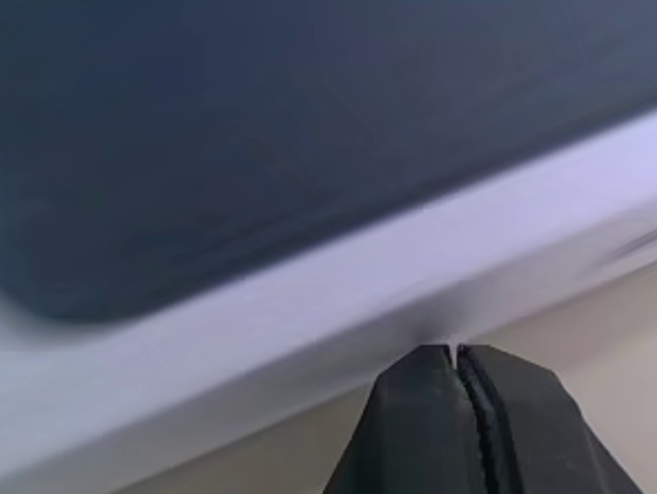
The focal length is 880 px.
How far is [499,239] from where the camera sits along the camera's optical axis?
87 mm

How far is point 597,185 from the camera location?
89 mm

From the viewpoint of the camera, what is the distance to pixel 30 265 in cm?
8.7

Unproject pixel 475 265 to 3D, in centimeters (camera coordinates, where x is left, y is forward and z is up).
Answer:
(-1.5, 8.6, -0.2)

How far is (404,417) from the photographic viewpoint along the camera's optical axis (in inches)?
2.93

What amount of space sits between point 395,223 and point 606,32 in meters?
0.033

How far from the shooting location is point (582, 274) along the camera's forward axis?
9.8 cm

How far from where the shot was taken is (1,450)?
0.080m

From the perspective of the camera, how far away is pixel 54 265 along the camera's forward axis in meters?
0.087

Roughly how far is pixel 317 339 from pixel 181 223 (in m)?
0.018

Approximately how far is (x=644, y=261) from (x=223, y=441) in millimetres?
61

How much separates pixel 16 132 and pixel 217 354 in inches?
1.27

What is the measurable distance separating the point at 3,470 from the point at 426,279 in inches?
1.68

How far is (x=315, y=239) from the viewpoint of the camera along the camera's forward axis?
0.288 ft

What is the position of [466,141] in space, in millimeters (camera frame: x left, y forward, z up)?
(-14, 91, 11)

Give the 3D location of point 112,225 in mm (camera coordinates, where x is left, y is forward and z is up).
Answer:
(21, 89, 2)

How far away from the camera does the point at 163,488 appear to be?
0.098 metres
